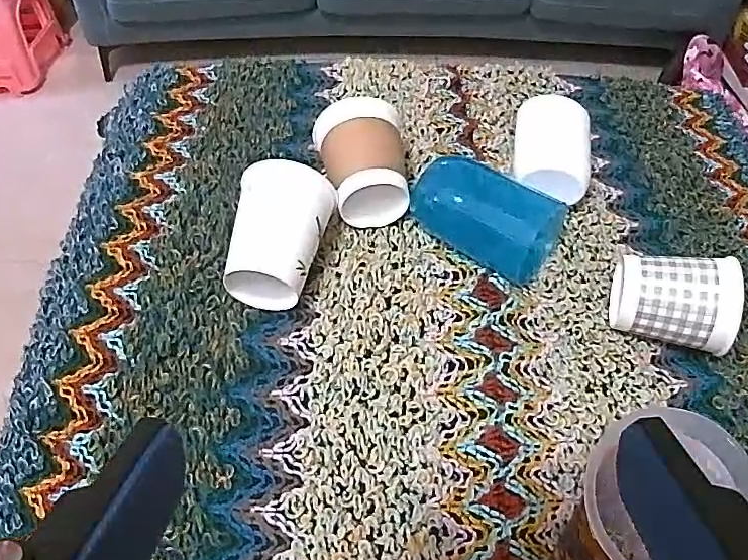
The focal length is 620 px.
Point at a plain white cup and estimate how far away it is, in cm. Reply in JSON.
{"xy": [552, 146], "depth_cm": 47.3}
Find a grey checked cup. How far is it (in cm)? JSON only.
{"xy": [677, 299], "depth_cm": 37.6}
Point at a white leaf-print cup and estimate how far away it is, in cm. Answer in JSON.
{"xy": [278, 231], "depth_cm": 39.8}
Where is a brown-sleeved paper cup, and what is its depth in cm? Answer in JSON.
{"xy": [360, 160], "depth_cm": 44.2}
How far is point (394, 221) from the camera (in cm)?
47.0
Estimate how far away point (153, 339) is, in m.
0.40
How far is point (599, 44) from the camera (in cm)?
164.5
